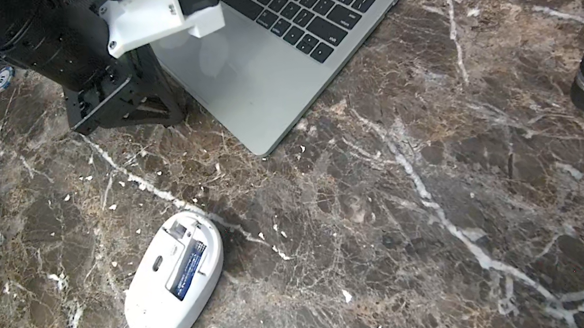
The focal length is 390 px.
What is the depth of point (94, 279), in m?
0.351
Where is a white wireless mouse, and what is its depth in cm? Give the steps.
Location: (175, 280)
Opposite edges: (140, 263), (207, 297)
Span in pixels = √((207 - 140)² + (297 - 263)²) = 75 px
Real span ≈ 5.9 cm
Depth = focal length × real span / span in pixels = 390 × 5.9 / 75 = 30.7 cm
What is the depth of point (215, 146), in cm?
35.5
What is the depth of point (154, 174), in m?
0.371
